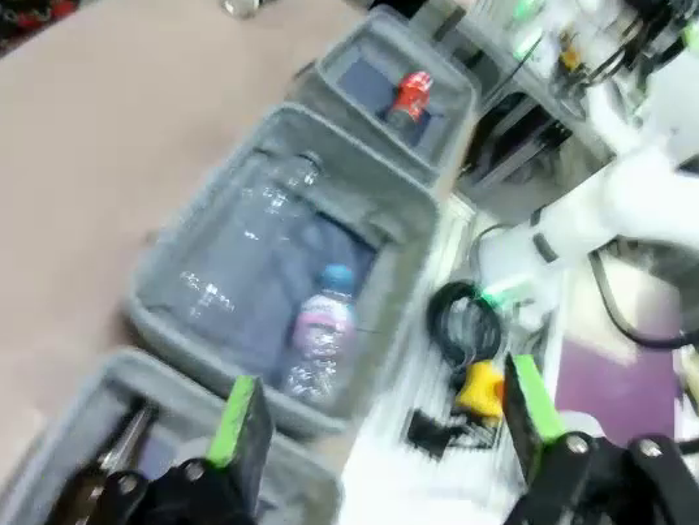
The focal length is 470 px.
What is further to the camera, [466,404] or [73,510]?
[466,404]

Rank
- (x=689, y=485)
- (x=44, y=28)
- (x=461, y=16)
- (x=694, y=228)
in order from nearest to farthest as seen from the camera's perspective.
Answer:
1. (x=689, y=485)
2. (x=694, y=228)
3. (x=44, y=28)
4. (x=461, y=16)

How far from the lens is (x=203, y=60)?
0.574 metres

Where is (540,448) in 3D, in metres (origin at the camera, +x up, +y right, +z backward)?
(-0.044, 0.044, -0.098)

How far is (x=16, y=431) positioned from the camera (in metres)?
0.296

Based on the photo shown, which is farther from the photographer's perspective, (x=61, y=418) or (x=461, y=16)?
(x=461, y=16)

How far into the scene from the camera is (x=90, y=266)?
0.393m

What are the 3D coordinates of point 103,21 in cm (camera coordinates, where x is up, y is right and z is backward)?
(31.8, -33.0, -51.2)

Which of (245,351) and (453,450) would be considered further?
(453,450)

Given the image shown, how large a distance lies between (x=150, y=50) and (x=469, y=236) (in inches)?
26.48

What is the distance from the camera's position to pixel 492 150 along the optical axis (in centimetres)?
216.2

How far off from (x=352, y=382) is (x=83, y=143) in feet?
1.213

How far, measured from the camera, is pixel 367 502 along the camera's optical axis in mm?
579

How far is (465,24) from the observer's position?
158.9 centimetres

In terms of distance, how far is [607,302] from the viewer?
96.1 cm

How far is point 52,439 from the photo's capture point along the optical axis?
0.256 m

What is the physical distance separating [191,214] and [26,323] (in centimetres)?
17.9

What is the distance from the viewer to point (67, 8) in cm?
81.6

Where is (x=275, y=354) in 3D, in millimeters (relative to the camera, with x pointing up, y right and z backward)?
(-90, -73, -454)

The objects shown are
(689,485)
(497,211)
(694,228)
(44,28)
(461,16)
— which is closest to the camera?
(689,485)

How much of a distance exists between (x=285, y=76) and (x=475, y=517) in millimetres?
732

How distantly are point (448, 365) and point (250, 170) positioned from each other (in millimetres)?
455

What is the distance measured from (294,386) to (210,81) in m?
0.395
